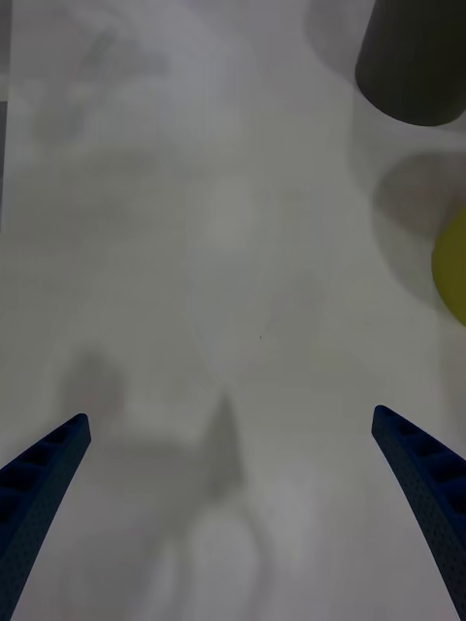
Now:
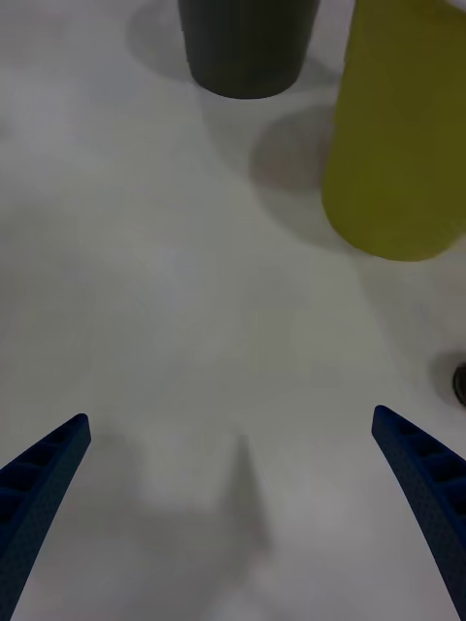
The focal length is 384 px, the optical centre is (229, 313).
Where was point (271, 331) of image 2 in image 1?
[337, 356]
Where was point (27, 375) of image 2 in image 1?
[107, 304]
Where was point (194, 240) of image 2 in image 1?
[299, 240]
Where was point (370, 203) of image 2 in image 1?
out of view
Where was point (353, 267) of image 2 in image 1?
[439, 328]
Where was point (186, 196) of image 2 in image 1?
[306, 195]
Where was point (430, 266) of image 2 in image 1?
out of view
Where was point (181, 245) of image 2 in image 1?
[284, 240]
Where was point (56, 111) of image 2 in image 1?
[216, 64]
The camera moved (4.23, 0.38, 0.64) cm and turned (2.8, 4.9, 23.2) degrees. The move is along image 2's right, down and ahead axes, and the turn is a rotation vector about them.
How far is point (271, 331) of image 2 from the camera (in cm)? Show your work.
In image 1: (337, 356)
Lens distortion: small
Corrected for the turn = (337, 356) rotated by (-2.8, -4.9, -23.2) degrees = (315, 335)
Parallax in x = 315 − 271 = 44 px
Pixels from centre = 315 − 229 = 86 px
Depth = (focal length × move right − pixels from centre × move ahead) / parallax = (384 × 4.23 − 86 × 0.64) / 44 = (1624.32 − 55.04) / 44 = 1569.28 / 44 = 35.7 cm
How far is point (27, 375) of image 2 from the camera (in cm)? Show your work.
In image 1: (107, 304)
Lens distortion: small
Corrected for the turn = (107, 304) rotated by (-2.8, -4.9, -23.2) degrees = (81, 379)
Parallax in x = 81 − 27 = 54 px
Pixels from centre = 81 − 229 = -148 px
Depth = (focal length × move right − pixels from centre × move ahead) / parallax = (384 × 4.23 − (-148) × 0.64) / 54 = (1624.32 − (-94.72)) / 54 = 1719.04 / 54 = 31.8 cm
